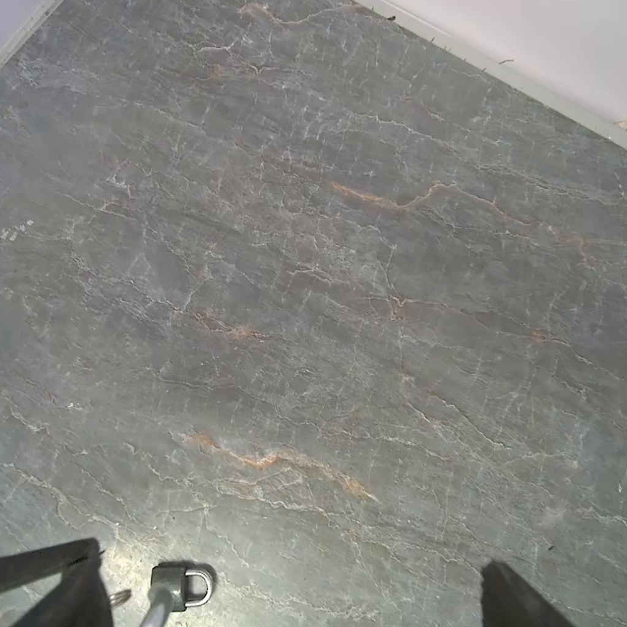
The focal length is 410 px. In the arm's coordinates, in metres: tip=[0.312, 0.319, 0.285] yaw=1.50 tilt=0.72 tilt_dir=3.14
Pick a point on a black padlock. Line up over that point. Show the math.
Black padlock: pixel (168, 576)
Going straight down, the gripper lands at: (307, 498)
Gap right in the picture ~ -0.116 m
Gap up in the picture ~ -0.056 m
Picture right, in the arm's axes = (cos(yaw), sin(yaw)) = (cos(1.50), sin(1.50)) = (0.071, 0.997)
Picture up, in the arm's axes = (-sin(yaw), cos(yaw)) = (-0.997, 0.071)
Move = gap right * picture right + gap up * picture up = -0.116 * (0.071, 0.997) + (-0.056) * (-0.997, 0.071) = (0.048, -0.120) m
Target = tip + move = (0.312, 0.319) + (0.048, -0.120) = (0.360, 0.199) m
Length of the move = sqrt(0.048**2 + (-0.120)**2) = 0.129 m
Lined up to begin with (within 0.02 m)? 0.129 >= 0.02, so no
